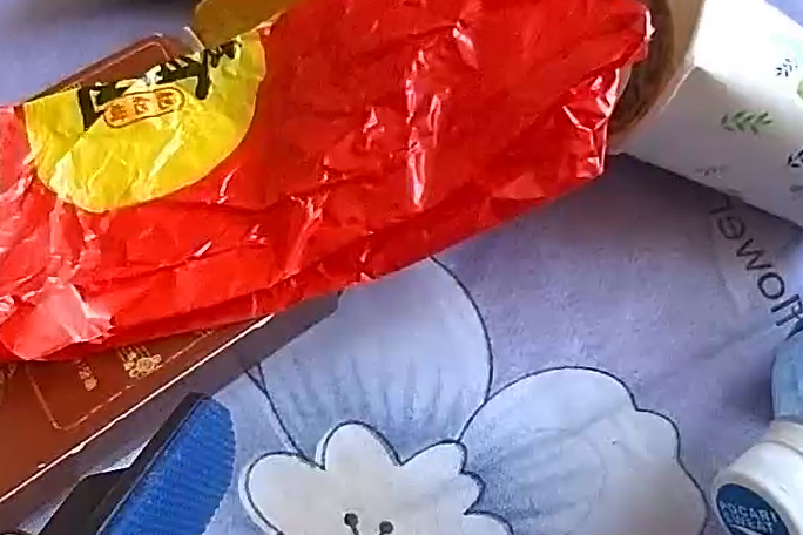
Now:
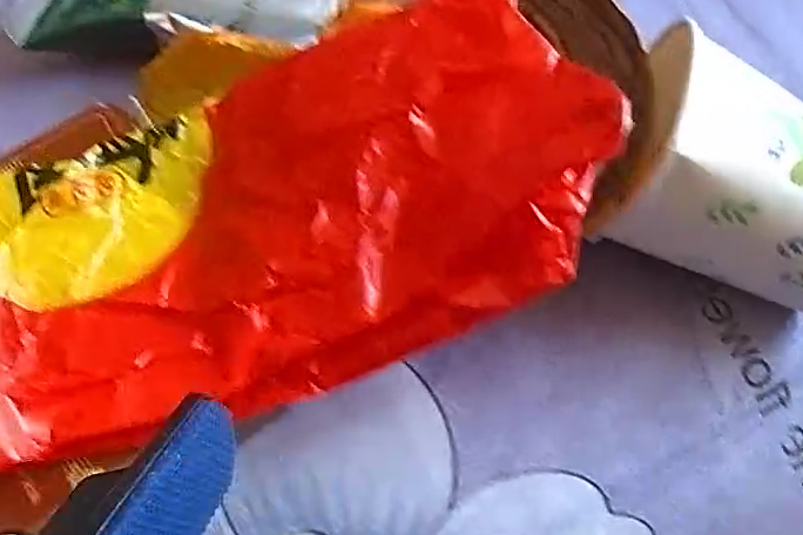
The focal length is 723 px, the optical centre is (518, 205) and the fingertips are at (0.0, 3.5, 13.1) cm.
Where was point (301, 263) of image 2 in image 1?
[354, 160]
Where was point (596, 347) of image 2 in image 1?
[620, 255]
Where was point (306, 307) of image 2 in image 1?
[358, 199]
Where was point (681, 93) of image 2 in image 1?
[696, 18]
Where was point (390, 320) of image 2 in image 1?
[435, 211]
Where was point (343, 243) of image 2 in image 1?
[392, 142]
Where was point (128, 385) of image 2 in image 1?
[187, 273]
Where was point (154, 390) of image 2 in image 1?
[212, 277]
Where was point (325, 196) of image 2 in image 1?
[375, 102]
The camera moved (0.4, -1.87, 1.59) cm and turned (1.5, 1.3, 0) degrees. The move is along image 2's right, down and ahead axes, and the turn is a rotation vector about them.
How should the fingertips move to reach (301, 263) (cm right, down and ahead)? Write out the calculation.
In image 1: (354, 160)
Lens distortion: small
With the camera's turn undone = (354, 160) rotated by (-1.5, -1.3, 0) degrees = (337, 179)
Parallax in y = 179 − 263 = -84 px
Pixels from centre = 179 − 205 = -26 px
Depth = (focal length × move down − pixels from centre × move ahead) ÷ parallax = (723 × (-1.87) − (-26) × 1.59) ÷ (-84) = (-1352.01 − (-41.34)) ÷ (-84) = -1310.67 ÷ (-84) = 15.6 cm
Right of the camera = (x − centre x) × depth ÷ focal length = (301 − 518) × 15.6 ÷ 723 = -4.7 cm
Down from the camera = (y − centre y) × depth ÷ focal length = (263 − 205) × 15.6 ÷ 723 = 1.3 cm
Offset = (right, down, depth) − fingertips = (-4.7, 1.3, 15.6) − (0.0, 3.5, 13.1) = (-4.7, -2.2, 2.5) cm
Between the fingers? no
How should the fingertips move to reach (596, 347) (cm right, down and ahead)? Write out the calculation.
In image 1: (620, 255)
Lens distortion: small
With the camera's turn undone = (620, 255) rotated by (-1.5, -1.3, 0) degrees = (604, 274)
Parallax in y = 274 − 347 = -73 px
Pixels from centre = 274 − 205 = 69 px
Depth = (focal length × move down − pixels from centre × move ahead) ÷ parallax = (723 × (-1.87) − 69 × 1.59) ÷ (-73) = (-1352.01 − 109.71) ÷ (-73) = -1461.72 ÷ (-73) = 20.0 cm
Right of the camera = (x − centre x) × depth ÷ focal length = (596 − 518) × 20.0 ÷ 723 = 2.2 cm
Down from the camera = (y − centre y) × depth ÷ focal length = (347 − 205) × 20.0 ÷ 723 = 3.9 cm
Offset = (right, down, depth) − fingertips = (2.2, 3.9, 20.0) − (0.0, 3.5, 13.1) = (2.2, 0.4, 6.9) cm
Between the fingers? no
